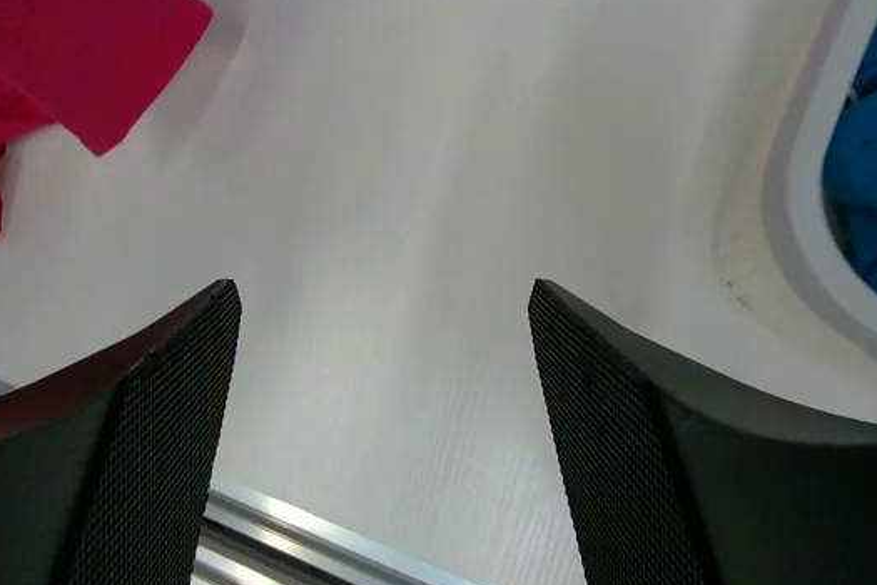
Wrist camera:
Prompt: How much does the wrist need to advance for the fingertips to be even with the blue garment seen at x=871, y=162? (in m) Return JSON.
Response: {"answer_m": 0.117}

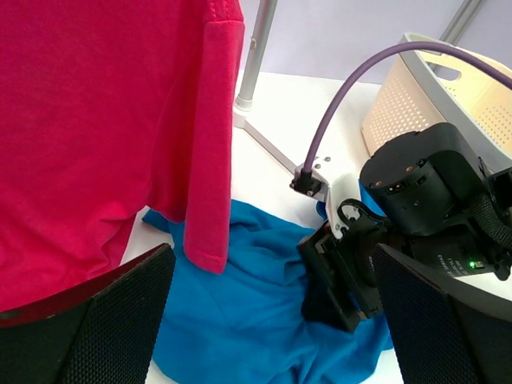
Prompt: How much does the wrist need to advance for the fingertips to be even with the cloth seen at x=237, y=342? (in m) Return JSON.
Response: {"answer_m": 0.020}

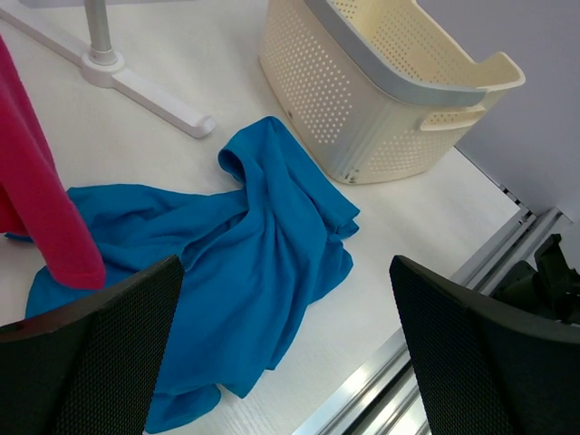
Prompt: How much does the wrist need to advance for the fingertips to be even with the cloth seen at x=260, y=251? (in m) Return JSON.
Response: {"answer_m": 0.131}

